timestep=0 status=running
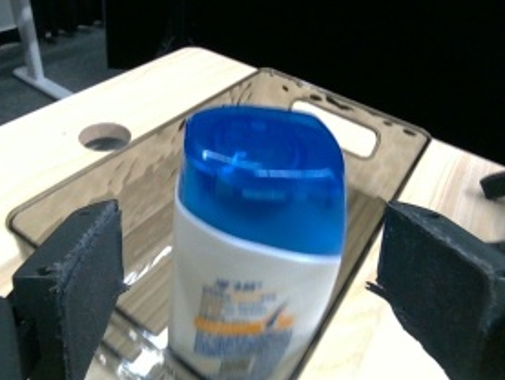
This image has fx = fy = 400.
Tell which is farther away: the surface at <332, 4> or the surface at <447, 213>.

surface at <332, 4>

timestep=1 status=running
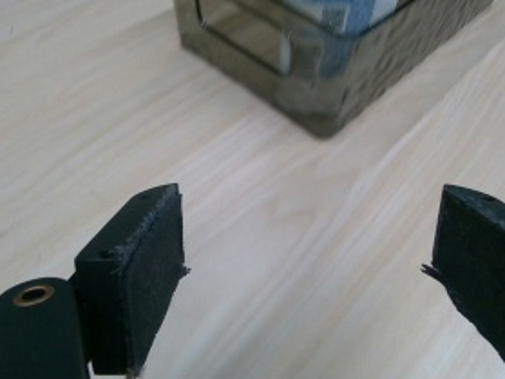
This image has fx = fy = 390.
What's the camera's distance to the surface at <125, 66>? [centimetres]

29.2

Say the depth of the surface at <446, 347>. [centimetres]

17.9

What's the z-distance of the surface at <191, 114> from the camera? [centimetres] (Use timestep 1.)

26.4

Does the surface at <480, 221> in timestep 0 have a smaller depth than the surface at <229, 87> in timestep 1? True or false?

False

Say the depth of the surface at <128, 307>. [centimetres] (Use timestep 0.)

24.3

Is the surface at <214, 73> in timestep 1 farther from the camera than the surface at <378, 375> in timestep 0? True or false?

True

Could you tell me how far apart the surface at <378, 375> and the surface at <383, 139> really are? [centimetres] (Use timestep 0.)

18.2

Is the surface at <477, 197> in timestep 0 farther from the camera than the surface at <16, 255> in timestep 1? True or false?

True

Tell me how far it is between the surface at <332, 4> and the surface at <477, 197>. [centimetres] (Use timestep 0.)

89.0

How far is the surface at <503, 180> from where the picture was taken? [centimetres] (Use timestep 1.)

23.6

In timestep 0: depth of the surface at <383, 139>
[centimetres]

33.7

